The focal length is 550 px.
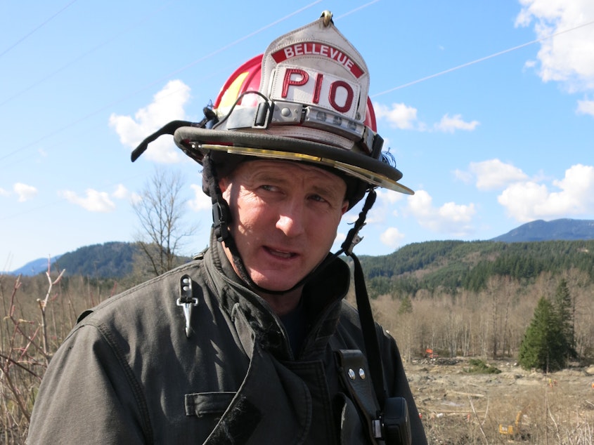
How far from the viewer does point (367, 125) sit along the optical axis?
7.30ft

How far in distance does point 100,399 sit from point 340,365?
91 centimetres

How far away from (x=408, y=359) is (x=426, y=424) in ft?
136

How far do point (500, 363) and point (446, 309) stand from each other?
18575 mm

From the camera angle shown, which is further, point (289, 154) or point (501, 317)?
point (501, 317)

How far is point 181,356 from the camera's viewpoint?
5.49ft

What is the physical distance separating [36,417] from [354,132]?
139 cm

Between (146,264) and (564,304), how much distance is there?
37.0 m

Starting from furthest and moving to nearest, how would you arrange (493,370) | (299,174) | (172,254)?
(493,370), (172,254), (299,174)

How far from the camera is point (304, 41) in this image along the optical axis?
2014mm

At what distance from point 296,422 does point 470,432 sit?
9.53 meters

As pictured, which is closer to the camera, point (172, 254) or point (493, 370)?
point (172, 254)

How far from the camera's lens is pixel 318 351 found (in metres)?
1.97

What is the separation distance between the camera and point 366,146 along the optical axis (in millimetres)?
2152

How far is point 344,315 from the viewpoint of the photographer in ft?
8.23

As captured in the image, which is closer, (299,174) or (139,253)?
(299,174)

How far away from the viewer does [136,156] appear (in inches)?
89.7

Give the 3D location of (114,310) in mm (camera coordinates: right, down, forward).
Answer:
(-560, 271, 1705)

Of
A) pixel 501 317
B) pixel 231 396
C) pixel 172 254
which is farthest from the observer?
pixel 501 317

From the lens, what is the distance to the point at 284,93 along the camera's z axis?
198cm

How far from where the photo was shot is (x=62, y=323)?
6484mm

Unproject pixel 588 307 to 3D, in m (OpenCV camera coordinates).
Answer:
(30.48, 8.92, 57.91)

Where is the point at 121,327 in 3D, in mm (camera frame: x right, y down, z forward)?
(-527, 315, 1661)
